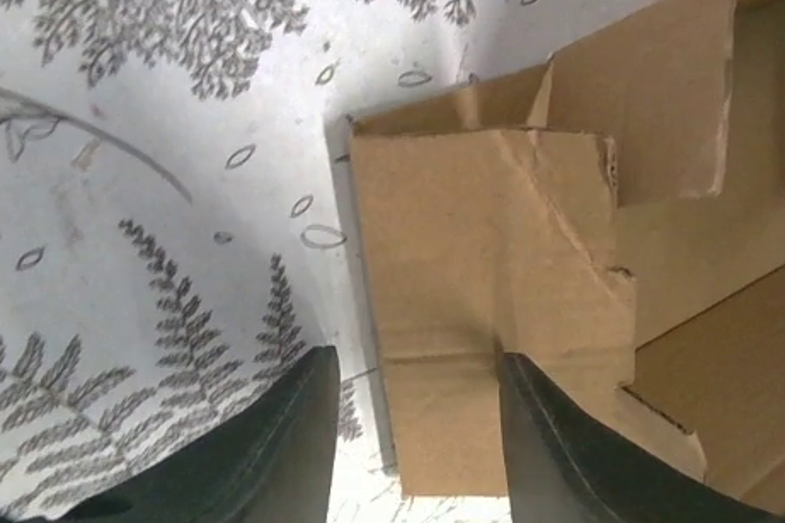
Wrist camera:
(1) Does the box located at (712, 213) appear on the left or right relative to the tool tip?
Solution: Right.
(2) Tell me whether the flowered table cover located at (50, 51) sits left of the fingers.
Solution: Yes.
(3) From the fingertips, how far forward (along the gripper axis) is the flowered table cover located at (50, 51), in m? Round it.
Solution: 0.01 m.
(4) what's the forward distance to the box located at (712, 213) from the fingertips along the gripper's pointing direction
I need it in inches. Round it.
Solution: 3 in.
